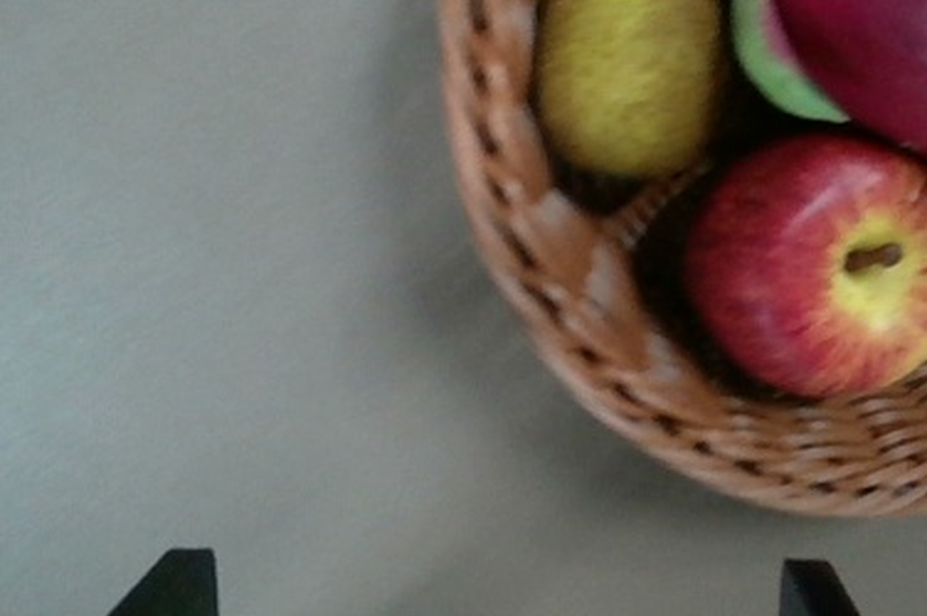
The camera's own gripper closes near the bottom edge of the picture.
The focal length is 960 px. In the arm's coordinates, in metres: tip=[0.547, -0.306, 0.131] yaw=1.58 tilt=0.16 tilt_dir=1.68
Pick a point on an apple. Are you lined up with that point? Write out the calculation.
Apple: pixel (832, 267)
Spot straight below the gripper: (457, 420)
Gap right in the image ≈ 0.089 m
Gap up in the image ≈ 0.052 m
Image right, in the arm's axes = (cos(yaw), sin(yaw)) = (cos(1.58), sin(1.58)) = (-0.009, 1.000)
Image up, in the arm's axes = (-sin(yaw), cos(yaw)) = (-1.000, -0.009)
Move = gap right × image right + gap up × image up = 0.089 × (-0.009, 1.000) + 0.052 × (-1.000, -0.009) = (-0.053, 0.089) m
New position = tip + move = (0.547, -0.306) + (-0.053, 0.089) = (0.494, -0.217) m
Distance to move = √((-0.053)² + 0.089²) = 0.104 m
Lined up (within 0.02 m)? 0.104 ≥ 0.02, so no
